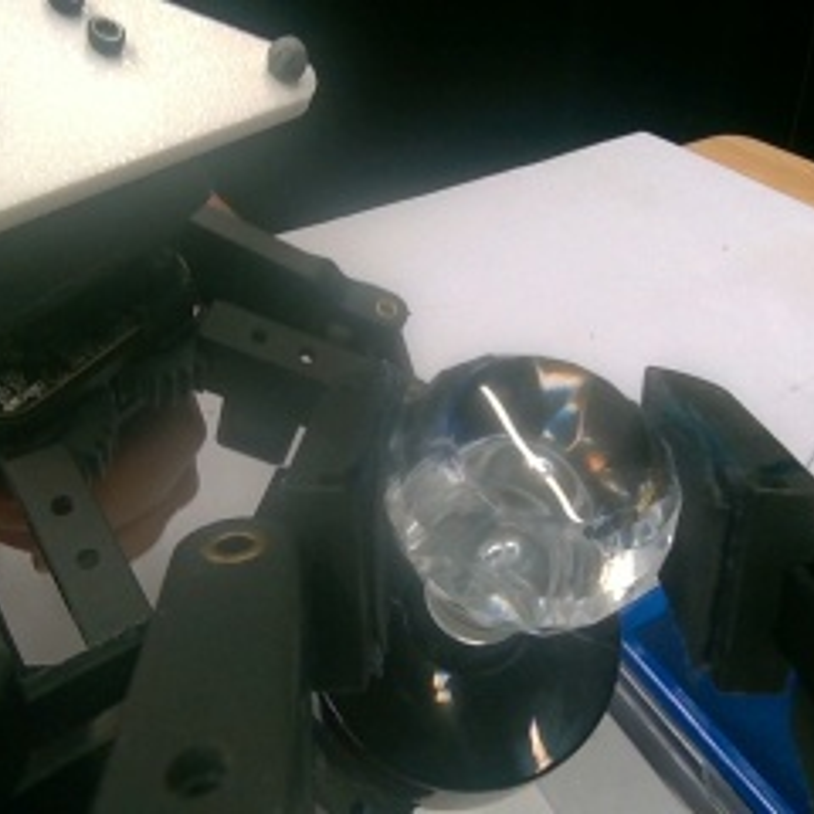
Check whether the width of the faceted crystal knob is under 2.6 inches.
=> yes
Could you estimate how far the faceted crystal knob is from the camera, in inches? Round it.
=> 4
